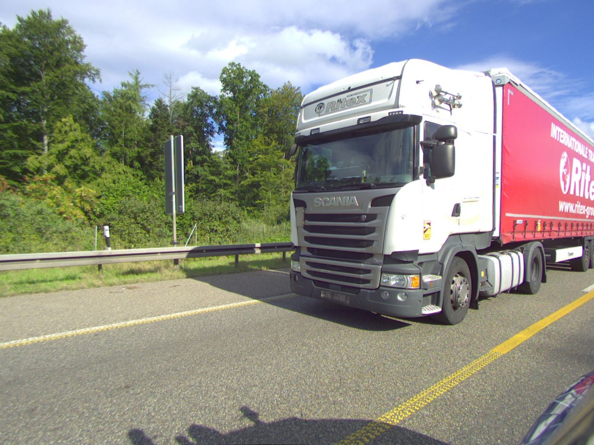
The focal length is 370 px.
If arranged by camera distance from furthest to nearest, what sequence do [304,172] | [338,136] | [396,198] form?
[338,136] > [304,172] > [396,198]

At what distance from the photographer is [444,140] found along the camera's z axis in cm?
490

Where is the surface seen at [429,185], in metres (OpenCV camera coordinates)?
(1.72, -0.47, 4.95)

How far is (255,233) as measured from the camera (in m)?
23.0

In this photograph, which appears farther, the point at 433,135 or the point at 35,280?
the point at 35,280

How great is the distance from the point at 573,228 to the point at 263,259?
9.38 m

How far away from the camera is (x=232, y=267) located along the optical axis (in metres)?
10.8

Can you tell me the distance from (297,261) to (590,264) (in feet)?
34.9

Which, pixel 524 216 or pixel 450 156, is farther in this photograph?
pixel 524 216

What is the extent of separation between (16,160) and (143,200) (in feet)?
139

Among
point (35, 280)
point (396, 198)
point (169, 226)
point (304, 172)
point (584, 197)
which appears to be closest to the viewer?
point (396, 198)

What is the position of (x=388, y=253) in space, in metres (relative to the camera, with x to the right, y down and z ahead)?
(1.22, 0.41, 5.09)

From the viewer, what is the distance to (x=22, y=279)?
336 inches

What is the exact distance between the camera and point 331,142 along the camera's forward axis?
22.9 feet

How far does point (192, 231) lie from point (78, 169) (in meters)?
16.7

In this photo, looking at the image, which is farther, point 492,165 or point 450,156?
point 492,165

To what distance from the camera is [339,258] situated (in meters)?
5.49

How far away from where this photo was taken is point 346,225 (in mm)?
5423

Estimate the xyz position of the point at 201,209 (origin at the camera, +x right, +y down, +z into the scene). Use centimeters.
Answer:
(-530, -68, 1996)

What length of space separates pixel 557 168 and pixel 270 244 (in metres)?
7.61

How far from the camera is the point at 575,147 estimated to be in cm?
1016

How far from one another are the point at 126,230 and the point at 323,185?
43.0ft

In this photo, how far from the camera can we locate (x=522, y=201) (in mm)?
7170
